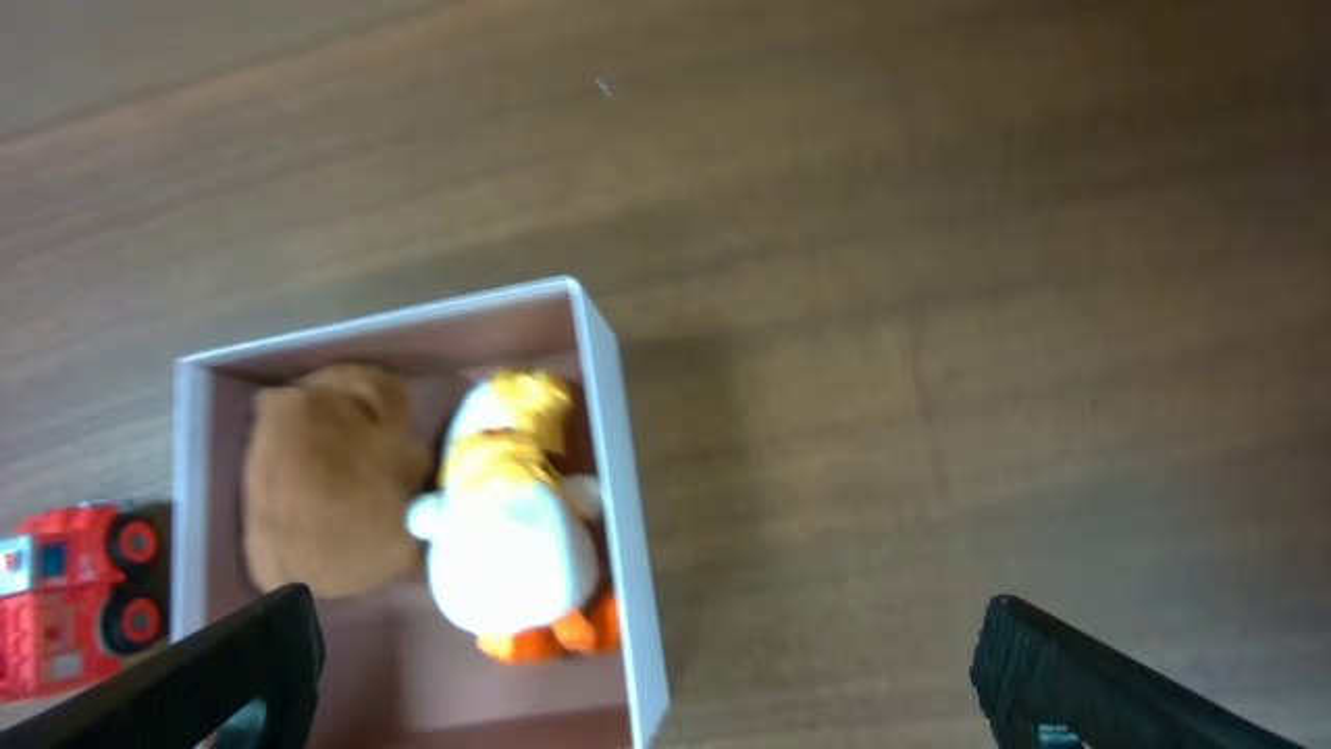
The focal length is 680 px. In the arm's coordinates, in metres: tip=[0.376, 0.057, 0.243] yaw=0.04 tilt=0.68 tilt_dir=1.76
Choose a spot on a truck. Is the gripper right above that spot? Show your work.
Truck: at (73, 593)
Where the gripper would land: (721, 563)
Gap right in the image ≈ -0.323 m
Gap up in the image ≈ -0.017 m
Image right, in the arm's axes = (cos(yaw), sin(yaw)) = (cos(0.04), sin(0.04)) = (0.999, 0.040)
Image up, in the arm's axes = (-sin(yaw), cos(yaw)) = (-0.040, 0.999)
Move = gap right × image right + gap up × image up = -0.323 × (0.999, 0.040) + (-0.017) × (-0.040, 0.999) = (-0.322, -0.030) m
Target = tip + move = (0.376, 0.057) + (-0.322, -0.030) = (0.054, 0.027) m
Distance to move = √((-0.322)² + (-0.030)²) = 0.323 m
Lined up (within 0.02 m)? 0.323 ≥ 0.02, so no
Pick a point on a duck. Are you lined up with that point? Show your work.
Duck: at (510, 546)
Where the gripper would land: (721, 563)
Gap right in the image ≈ -0.088 m
Gap up in the image ≈ 0.009 m
Image right, in the arm's axes = (cos(yaw), sin(yaw)) = (cos(0.04), sin(0.04)) = (0.999, 0.040)
Image up, in the arm's axes = (-sin(yaw), cos(yaw)) = (-0.040, 0.999)
Move = gap right × image right + gap up × image up = -0.088 × (0.999, 0.040) + 0.009 × (-0.040, 0.999) = (-0.088, 0.005) m
Target = tip + move = (0.376, 0.057) + (-0.088, 0.005) = (0.288, 0.062) m
Distance to move = √((-0.088)² + 0.005²) = 0.088 m
Lined up (within 0.02 m)? 0.088 ≥ 0.02, so no
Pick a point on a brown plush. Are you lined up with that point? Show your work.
Brown plush: at (323, 477)
Where the gripper would land: (721, 563)
Gap right in the image ≈ -0.166 m
Gap up in the image ≈ 0.036 m
Image right, in the arm's axes = (cos(yaw), sin(yaw)) = (cos(0.04), sin(0.04)) = (0.999, 0.040)
Image up, in the arm's axes = (-sin(yaw), cos(yaw)) = (-0.040, 0.999)
Move = gap right × image right + gap up × image up = -0.166 × (0.999, 0.040) + 0.036 × (-0.040, 0.999) = (-0.167, 0.029) m
Target = tip + move = (0.376, 0.057) + (-0.167, 0.029) = (0.209, 0.086) m
Distance to move = √((-0.167)² + 0.029²) = 0.169 m
Lined up (within 0.02 m)? 0.169 ≥ 0.02, so no
